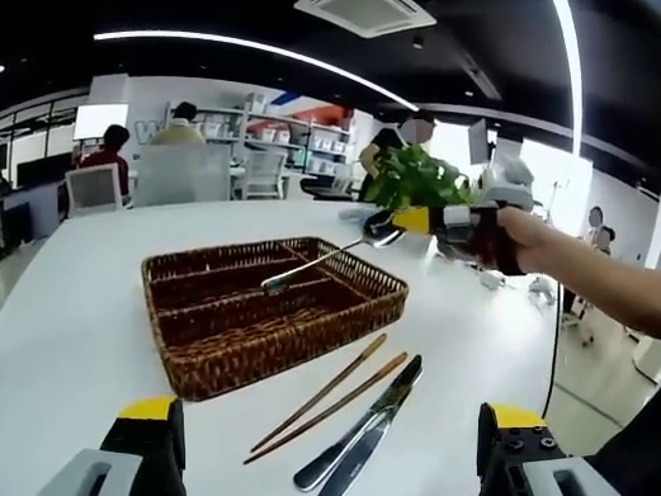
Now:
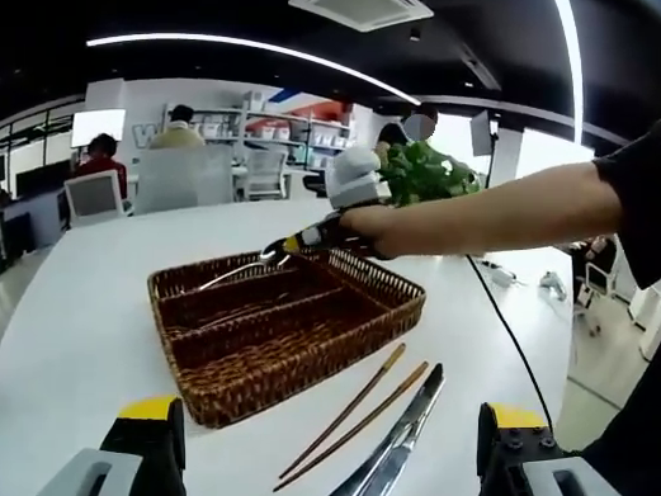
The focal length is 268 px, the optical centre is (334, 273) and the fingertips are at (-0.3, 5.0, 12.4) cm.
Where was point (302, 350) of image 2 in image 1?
[281, 330]
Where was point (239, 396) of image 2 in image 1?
[217, 369]
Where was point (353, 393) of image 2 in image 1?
[330, 377]
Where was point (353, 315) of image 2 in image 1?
[336, 305]
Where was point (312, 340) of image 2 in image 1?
[293, 324]
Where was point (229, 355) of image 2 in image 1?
[213, 336]
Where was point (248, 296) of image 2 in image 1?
[235, 283]
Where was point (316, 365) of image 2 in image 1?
[294, 347]
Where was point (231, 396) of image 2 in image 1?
[210, 368]
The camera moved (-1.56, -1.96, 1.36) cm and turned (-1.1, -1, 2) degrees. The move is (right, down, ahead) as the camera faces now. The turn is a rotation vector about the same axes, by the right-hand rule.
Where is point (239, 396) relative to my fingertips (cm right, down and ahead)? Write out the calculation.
In image 1: (217, 369)
Lens distortion: too large to triangulate
Estimated depth ≈ 19.5 cm
Right of the camera ≈ -7.9 cm
Down from the camera ≈ 10.1 cm
Offset = (right, down, depth) − fingertips = (-7.9, 10.1, 19.5) − (-0.3, 5.0, 12.4) = (-7.6, 5.1, 7.1) cm
Between the fingers? no
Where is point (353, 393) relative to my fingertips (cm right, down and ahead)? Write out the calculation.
In image 1: (330, 377)
Lens distortion: too large to triangulate
Estimated depth ≈ 25.9 cm
Right of the camera ≈ 2.0 cm
Down from the camera ≈ 12.4 cm
Offset = (right, down, depth) − fingertips = (2.0, 12.4, 25.9) − (-0.3, 5.0, 12.4) = (2.3, 7.4, 13.5) cm
Between the fingers? no
